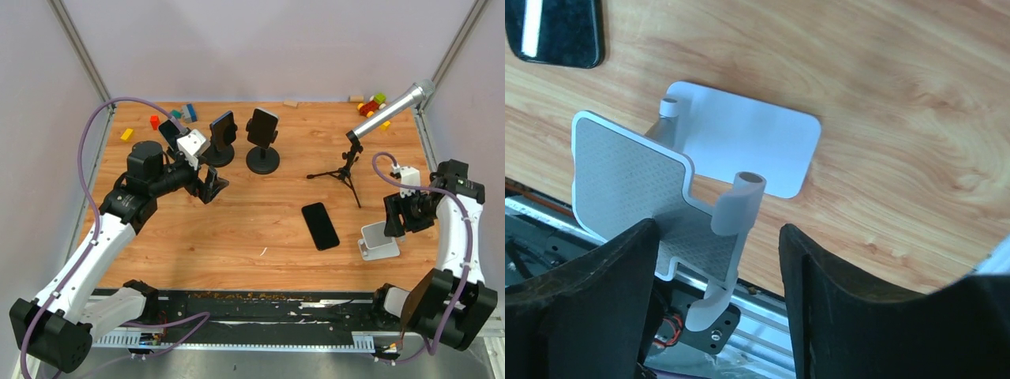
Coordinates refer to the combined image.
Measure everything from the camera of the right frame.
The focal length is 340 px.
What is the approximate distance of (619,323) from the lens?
0.314ft

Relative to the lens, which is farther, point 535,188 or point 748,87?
point 535,188

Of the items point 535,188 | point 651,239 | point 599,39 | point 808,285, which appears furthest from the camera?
point 535,188

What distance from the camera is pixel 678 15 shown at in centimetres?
21.7

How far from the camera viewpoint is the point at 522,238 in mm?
316

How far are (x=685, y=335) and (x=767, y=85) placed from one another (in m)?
0.263

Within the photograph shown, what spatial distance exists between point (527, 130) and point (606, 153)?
174mm

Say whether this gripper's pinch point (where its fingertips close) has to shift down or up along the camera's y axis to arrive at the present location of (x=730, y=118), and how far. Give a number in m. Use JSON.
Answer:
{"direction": "up", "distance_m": 0.067}

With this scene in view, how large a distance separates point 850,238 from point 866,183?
1.96 inches

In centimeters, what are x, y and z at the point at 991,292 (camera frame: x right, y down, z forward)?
(2.3, 1.0, 3.5)

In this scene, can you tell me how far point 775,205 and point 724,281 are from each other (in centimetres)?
14.2

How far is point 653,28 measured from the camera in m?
0.221

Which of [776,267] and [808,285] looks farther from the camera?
[776,267]

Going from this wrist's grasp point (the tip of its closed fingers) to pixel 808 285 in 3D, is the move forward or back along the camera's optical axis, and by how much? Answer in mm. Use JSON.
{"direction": "back", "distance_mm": 57}

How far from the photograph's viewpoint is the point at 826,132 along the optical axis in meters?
0.245

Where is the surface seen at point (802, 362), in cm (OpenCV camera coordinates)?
(1.3, 5.0, 9.9)

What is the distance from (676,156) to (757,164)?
128mm

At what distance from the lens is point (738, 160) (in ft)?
0.831

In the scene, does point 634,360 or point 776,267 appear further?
point 776,267

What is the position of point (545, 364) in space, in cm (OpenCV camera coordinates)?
(-4.0, 3.3, 6.0)

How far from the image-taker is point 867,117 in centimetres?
23.8

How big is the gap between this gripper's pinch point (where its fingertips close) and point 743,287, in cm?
18.8

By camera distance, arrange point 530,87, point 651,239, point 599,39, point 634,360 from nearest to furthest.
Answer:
1. point 634,360
2. point 651,239
3. point 599,39
4. point 530,87

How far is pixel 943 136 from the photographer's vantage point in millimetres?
240

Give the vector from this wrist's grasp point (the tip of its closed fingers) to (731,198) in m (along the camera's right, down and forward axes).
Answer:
(0.009, -0.014, -0.027)

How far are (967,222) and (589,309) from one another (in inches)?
10.81

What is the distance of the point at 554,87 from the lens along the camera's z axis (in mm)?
245
